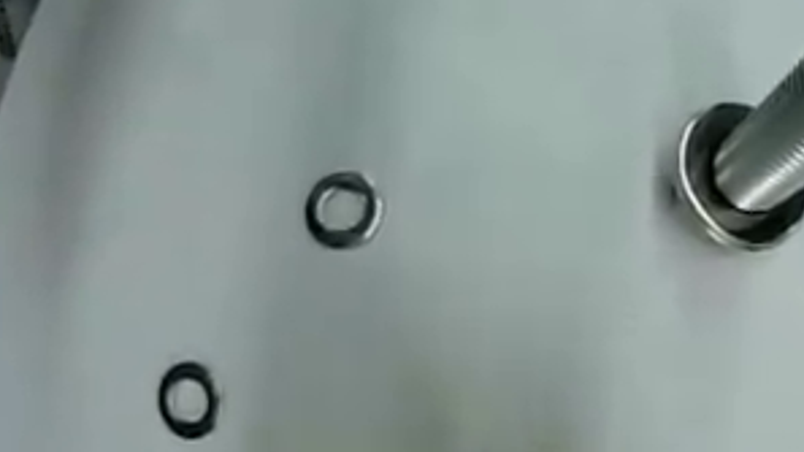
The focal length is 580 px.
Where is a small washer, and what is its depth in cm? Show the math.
Location: (347, 182)
Edges: (307, 209), (383, 209)
Apparent span = 383 - 307 = 76 px
Actual span: about 1.9 cm
Distance from the camera = focal length * actual span / apparent span = 580 * 1.9 / 76 = 14.5 cm
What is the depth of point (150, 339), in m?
0.132
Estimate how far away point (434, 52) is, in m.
0.145
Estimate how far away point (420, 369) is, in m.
0.130
